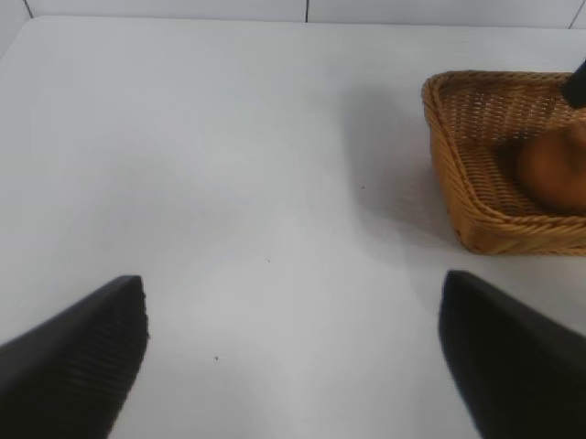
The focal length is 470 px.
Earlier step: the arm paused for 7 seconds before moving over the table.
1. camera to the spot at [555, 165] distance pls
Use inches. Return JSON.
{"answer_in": 17.1}
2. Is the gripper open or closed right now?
The gripper is open, with its two dark fingers spread apart.
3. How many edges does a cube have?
Twelve edges
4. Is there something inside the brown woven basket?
Yes, there is.
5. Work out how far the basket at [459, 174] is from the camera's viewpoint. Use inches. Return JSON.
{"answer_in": 15.5}
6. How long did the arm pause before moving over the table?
It paused for 7 seconds.
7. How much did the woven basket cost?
I can't tell the basket's price from a photo.
